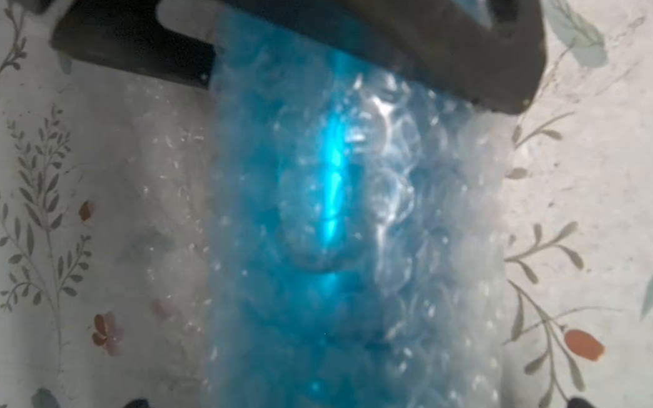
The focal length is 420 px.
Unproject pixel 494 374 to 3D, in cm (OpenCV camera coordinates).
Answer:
(5.1, 4.8, 12.5)

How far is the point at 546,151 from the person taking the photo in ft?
0.380

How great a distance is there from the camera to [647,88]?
0.346ft

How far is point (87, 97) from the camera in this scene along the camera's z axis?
6.76 inches

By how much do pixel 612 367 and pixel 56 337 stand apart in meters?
0.210

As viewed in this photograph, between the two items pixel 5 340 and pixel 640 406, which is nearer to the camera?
pixel 640 406

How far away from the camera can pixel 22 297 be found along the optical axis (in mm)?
196

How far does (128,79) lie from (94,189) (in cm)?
4.4

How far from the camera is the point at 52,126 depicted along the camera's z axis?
180 mm

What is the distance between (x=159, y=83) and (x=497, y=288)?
13.5 cm

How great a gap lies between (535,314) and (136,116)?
154 mm

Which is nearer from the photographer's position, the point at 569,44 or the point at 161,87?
the point at 569,44

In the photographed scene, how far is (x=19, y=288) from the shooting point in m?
0.196

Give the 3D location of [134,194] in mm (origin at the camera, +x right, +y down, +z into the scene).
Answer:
(-74, -4, 169)

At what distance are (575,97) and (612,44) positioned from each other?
0.016m

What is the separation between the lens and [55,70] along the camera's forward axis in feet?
0.577

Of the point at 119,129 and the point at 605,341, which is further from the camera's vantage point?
the point at 119,129

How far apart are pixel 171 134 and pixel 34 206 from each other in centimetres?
7.6

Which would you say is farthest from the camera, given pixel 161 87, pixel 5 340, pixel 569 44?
pixel 5 340

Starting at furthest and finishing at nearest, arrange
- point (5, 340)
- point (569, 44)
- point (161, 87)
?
point (5, 340), point (161, 87), point (569, 44)

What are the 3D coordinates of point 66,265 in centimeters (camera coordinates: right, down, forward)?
(-10.8, 2.3, 18.5)

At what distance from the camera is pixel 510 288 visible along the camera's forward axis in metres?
0.123

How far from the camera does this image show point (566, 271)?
11.8cm
